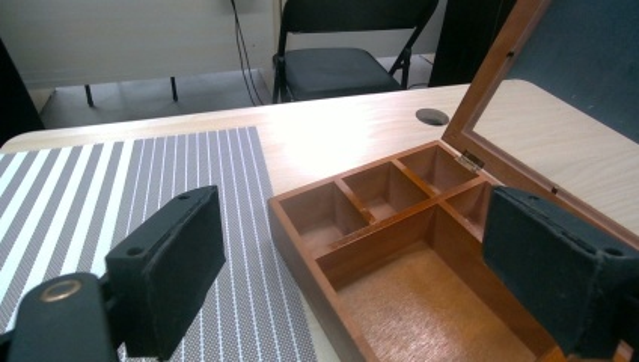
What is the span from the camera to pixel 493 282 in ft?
0.812

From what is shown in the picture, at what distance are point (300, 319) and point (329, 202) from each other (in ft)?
0.333

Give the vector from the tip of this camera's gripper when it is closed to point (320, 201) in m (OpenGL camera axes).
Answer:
(-0.009, -0.010, -0.178)

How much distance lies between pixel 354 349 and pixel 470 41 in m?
1.415

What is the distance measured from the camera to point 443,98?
0.525m

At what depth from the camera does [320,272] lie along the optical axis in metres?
0.220

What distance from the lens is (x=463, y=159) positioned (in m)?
0.320

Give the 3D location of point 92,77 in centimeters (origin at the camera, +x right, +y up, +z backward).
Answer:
(-91.6, 41.8, -130.8)

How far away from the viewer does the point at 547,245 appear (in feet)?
0.238

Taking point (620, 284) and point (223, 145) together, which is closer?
point (620, 284)

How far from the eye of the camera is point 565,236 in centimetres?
6.9

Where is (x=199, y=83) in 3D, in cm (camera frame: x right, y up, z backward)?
(-68.6, 55.7, -186.3)

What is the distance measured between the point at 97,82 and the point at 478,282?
1563mm

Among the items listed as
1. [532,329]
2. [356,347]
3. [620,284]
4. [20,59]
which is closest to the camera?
[620,284]

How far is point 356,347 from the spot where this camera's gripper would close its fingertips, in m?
0.116

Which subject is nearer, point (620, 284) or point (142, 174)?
point (620, 284)

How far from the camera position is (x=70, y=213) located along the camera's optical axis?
12.28 inches

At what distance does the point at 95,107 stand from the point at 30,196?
62.81 inches

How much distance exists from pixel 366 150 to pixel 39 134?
40.7cm

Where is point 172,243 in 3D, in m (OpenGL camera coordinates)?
(-0.032, -0.014, -0.071)

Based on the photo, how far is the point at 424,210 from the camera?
27.0cm

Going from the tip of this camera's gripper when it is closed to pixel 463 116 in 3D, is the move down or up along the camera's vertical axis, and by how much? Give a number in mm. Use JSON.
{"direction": "up", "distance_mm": 70}

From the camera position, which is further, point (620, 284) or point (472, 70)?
point (472, 70)

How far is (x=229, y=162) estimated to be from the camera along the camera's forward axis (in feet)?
1.247

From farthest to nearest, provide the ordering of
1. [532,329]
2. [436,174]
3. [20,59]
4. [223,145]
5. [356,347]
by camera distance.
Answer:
[20,59]
[223,145]
[436,174]
[532,329]
[356,347]

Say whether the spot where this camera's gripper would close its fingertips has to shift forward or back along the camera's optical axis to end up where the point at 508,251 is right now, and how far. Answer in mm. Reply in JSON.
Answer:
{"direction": "back", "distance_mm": 27}

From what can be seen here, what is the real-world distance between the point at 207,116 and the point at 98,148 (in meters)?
0.135
